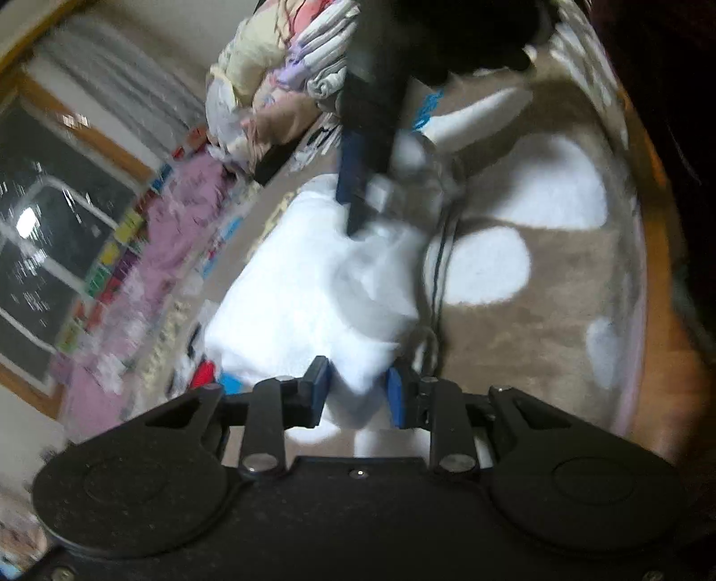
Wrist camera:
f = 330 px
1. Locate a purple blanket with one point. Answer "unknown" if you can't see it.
[170, 233]
